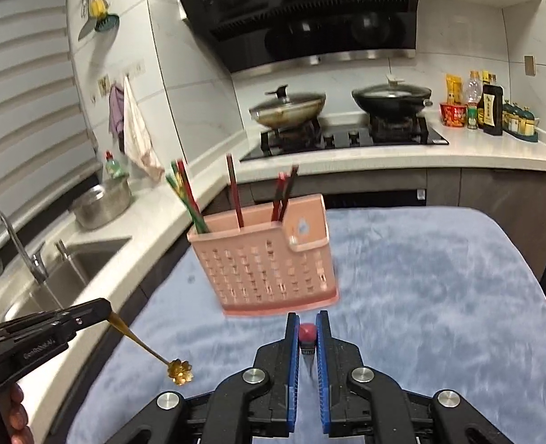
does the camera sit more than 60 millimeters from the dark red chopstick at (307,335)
yes

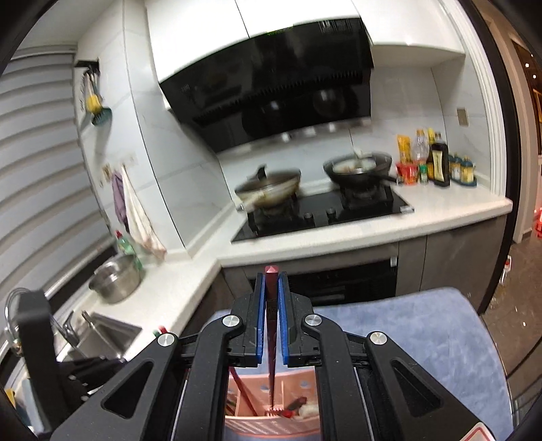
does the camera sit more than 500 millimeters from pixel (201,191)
yes

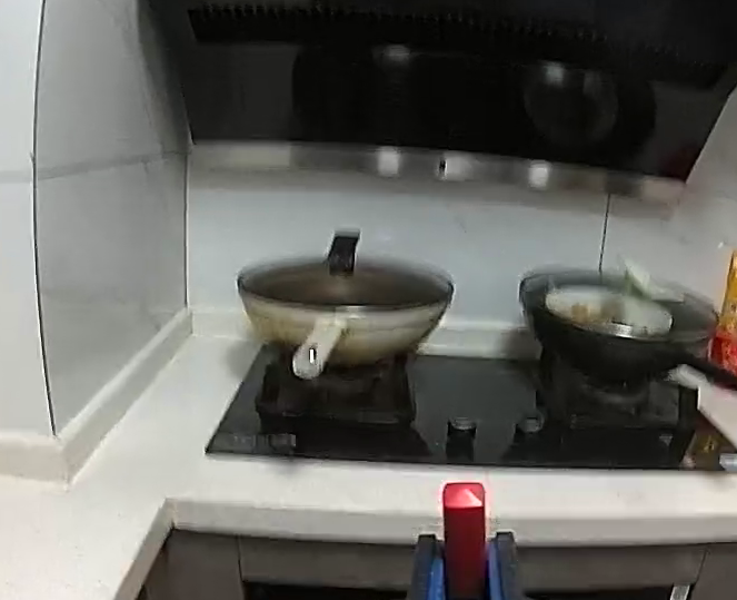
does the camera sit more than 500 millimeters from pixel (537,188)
yes

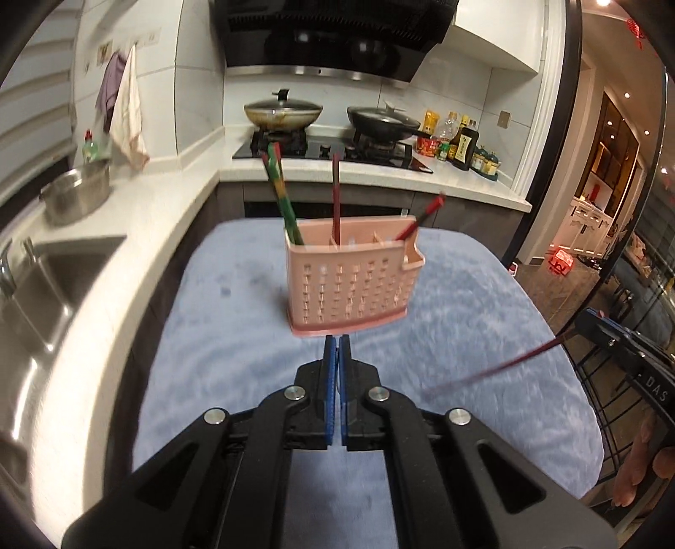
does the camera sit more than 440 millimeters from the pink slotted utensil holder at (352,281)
no

